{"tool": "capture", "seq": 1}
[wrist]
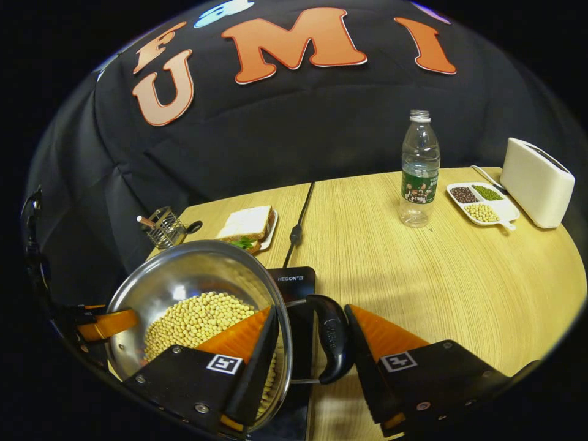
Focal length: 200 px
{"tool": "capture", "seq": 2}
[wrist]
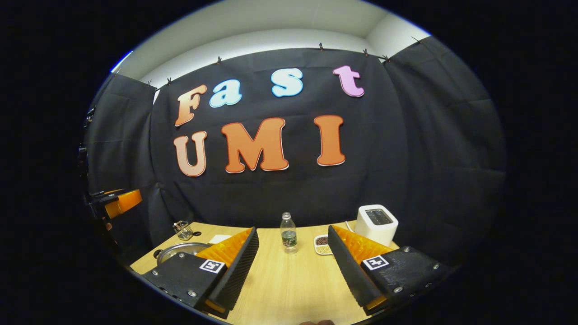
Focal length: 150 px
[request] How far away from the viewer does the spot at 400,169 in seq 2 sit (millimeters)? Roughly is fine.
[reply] Roughly 738 millimetres.
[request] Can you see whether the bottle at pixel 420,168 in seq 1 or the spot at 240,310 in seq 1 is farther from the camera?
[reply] The bottle at pixel 420,168 in seq 1 lies farther out.
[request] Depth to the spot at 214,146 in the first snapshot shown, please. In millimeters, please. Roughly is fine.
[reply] Depth: 531 millimetres.
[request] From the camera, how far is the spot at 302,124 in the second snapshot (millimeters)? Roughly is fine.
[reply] 726 millimetres from the camera.
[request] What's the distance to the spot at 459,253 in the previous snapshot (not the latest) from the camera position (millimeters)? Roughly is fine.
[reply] Depth: 228 millimetres.
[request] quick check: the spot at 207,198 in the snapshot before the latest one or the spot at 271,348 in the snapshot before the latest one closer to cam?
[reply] The spot at 271,348 in the snapshot before the latest one is closer.
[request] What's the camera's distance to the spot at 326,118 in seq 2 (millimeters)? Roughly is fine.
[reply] Close to 718 millimetres.
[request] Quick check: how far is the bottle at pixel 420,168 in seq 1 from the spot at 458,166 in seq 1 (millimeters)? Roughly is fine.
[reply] Just about 469 millimetres.
